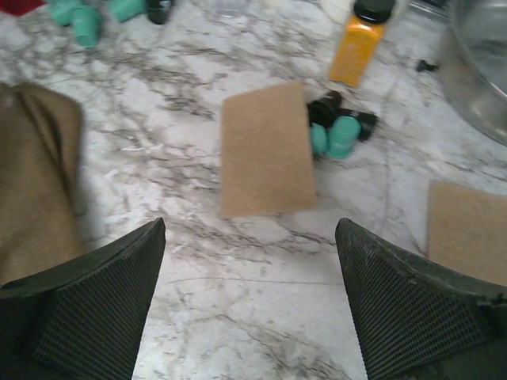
Input: For someone facing the lens head-on, which arm, right or left, would have to reach across their body to touch the coarse brown cloth located at column 41, row 120? Format: JSON
Output: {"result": "left"}
Input: When adding a border on one side to centre the steel bowl located at column 472, row 70, which side gets the border, left or right? Format: JSON
Output: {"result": "right"}
Input: Would the left arm have the shorter reach to the coarse brown cloth located at column 41, row 120, if arms stood at the photo's left and right edges? Format: JSON
Output: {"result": "yes"}
